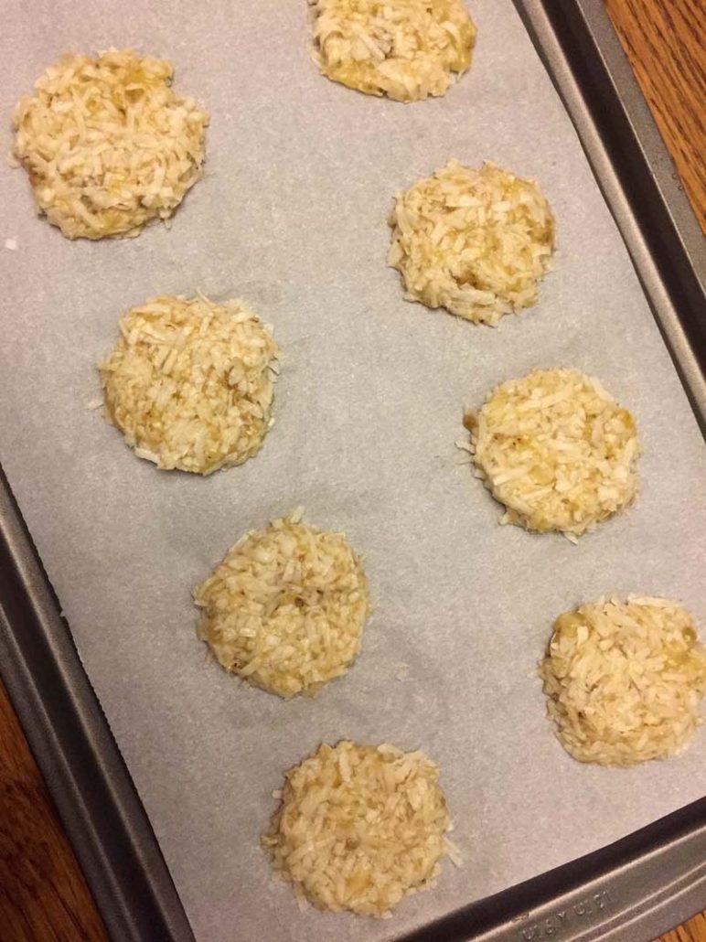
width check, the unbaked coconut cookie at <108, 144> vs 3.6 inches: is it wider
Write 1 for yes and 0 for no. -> 0
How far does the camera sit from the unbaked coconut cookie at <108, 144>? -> 47.0 centimeters.
